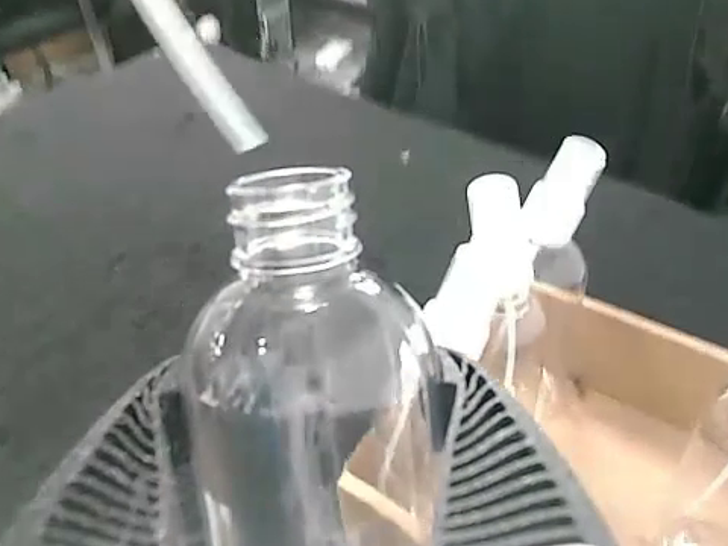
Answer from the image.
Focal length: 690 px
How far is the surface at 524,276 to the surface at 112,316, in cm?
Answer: It's about 30.9 centimetres.
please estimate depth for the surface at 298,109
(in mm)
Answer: 680 millimetres, roughly.
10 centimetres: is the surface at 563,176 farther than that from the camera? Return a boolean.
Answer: True
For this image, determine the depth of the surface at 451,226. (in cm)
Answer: The surface at 451,226 sits about 52.4 centimetres away.
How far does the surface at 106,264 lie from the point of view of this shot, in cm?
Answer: That's 50.9 centimetres.
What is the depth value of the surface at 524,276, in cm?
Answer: It's roughly 26.4 centimetres from the lens.
